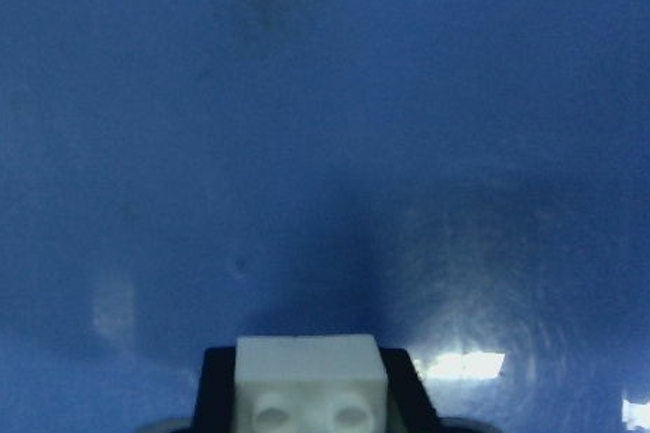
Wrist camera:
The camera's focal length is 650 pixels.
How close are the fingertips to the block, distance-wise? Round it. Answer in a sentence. The gap from the gripper tips to the block is around 1 inch.
